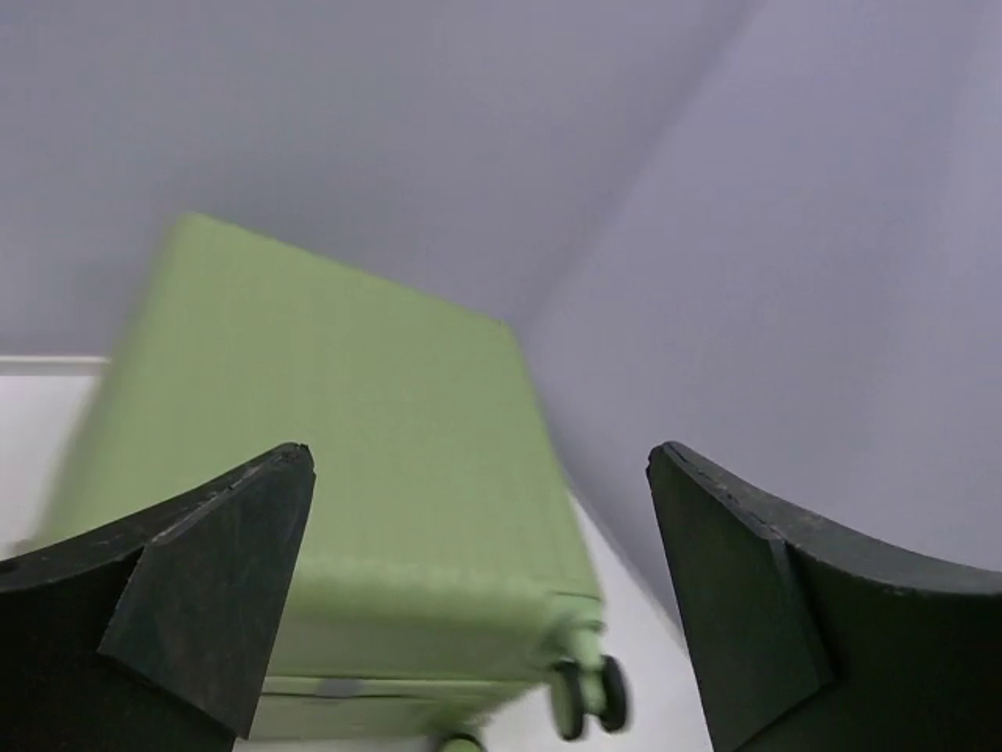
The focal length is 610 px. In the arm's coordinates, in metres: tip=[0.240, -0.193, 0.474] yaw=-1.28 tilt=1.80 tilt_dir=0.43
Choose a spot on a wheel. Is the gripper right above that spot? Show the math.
Wheel: at (565, 674)
Going straight down, the gripper lands: below the image
Gap right in the image ≈ 0.196 m
Gap up in the image ≈ 0.116 m
Image right, in the arm's axes = (cos(yaw), sin(yaw)) = (cos(-1.28), sin(-1.28)) = (0.287, -0.958)
Image up, in the arm's axes = (-sin(yaw), cos(yaw)) = (0.958, 0.287)
Move = gap right × image right + gap up × image up = 0.196 × (0.287, -0.958) + 0.116 × (0.958, 0.287) = (0.167, -0.154) m
New position = tip + move = (0.240, -0.193) + (0.167, -0.154) = (0.407, -0.347) m
Length of the move = √(0.167² + (-0.154)²) = 0.227 m
Lined up (within 0.02 m)? 0.227 ≥ 0.02, so no
